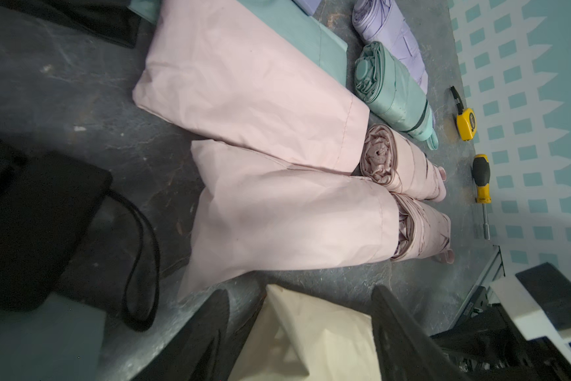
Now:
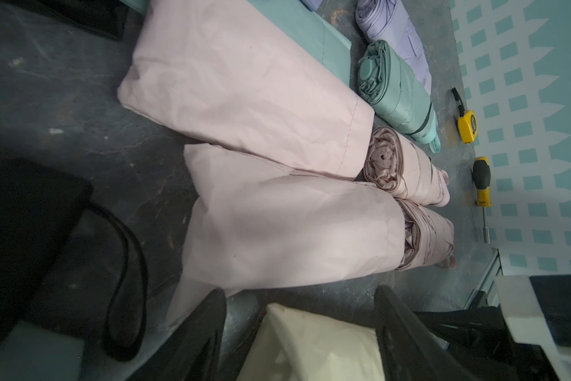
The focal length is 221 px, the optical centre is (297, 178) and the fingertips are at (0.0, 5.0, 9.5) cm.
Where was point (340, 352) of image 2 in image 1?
[335, 329]
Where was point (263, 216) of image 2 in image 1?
[263, 205]
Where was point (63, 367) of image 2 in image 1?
[90, 332]
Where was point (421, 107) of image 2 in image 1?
[417, 105]
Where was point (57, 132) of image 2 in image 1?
[81, 129]
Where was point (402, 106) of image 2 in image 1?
[397, 105]
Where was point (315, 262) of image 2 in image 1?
[312, 248]
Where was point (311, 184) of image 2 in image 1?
[308, 178]
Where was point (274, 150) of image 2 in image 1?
[273, 146]
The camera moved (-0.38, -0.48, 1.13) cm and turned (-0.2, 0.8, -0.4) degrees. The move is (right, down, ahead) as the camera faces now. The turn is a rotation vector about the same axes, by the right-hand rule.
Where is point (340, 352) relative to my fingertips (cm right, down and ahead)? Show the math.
In image 1: (335, 329)
Lens distortion: small
Without the rotation = (335, 329) rotated by (0.2, -0.8, 0.4) degrees = (331, 328)
Disparity in y = 328 - 352 = -24 px
Pixels from centre = 328 - 178 = 150 px
Depth = (focal length · move down - pixels from centre · move ahead) / disparity = (221 · (-0.48) - 150 · 1.13) / (-24) = (-106.08 - 169.5) / (-24) = -275.58 / (-24) = 11.5 cm
Right of the camera ≈ 2.2 cm
Down from the camera ≈ 8.5 cm
From the fingertips = (right, down, depth) - fingertips = (2.2, 8.5, 11.5) - (0.0, 5.0, 9.5) = (2.2, 3.5, 2.0) cm
Between the fingers? no
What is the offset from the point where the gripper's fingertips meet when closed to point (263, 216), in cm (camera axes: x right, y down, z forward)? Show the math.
In image 1: (263, 205)
Lens distortion: small
Without the rotation = (263, 205) rotated by (0.2, -0.8, 0.4) degrees = (260, 204)
Disparity in y = 204 - 216 = -12 px
Pixels from centre = 204 - 178 = 26 px
Depth = (focal length · move down - pixels from centre · move ahead) / disparity = (221 · (-0.48) - 26 · 1.13) / (-12) = (-106.08 - 29.38) / (-12) = -135.46 / (-12) = 11.3 cm
Right of the camera = (x - centre x) · depth / focal length = (263 - 297) · 11.3 / 221 = -1.7 cm
Down from the camera = (y - centre y) · depth / focal length = (216 - 178) · 11.3 / 221 = 1.9 cm
From the fingertips = (right, down, depth) - fingertips = (-1.7, 1.9, 11.3) - (0.0, 5.0, 9.5) = (-1.7, -3.1, 1.8) cm
Between the fingers? no
